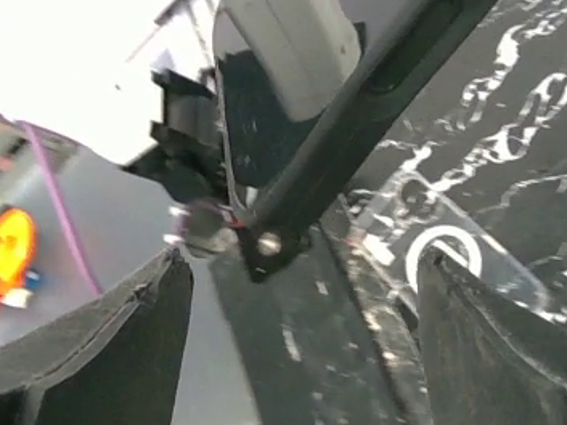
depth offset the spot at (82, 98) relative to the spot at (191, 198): -0.10 m
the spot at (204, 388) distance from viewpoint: 0.57 m
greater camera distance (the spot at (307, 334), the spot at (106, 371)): the spot at (307, 334)
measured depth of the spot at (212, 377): 0.57 m
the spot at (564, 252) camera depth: 0.40 m
